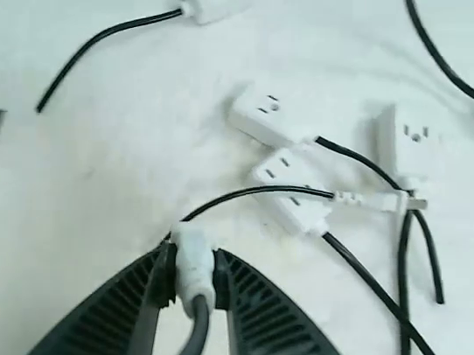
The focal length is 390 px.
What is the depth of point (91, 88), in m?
0.28
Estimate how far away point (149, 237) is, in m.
0.24
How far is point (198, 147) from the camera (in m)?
0.26
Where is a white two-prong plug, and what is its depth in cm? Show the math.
Position in the image: (191, 255)
Edges: (176, 271), (215, 267)
Size in pixels = sqrt((215 - 176)^2 + (271 - 267)^2) = 39 px
True size: about 1.3 cm
Distance from the camera = focal length * true size / size in pixels = 390 * 1.3 / 39 = 13.0 cm
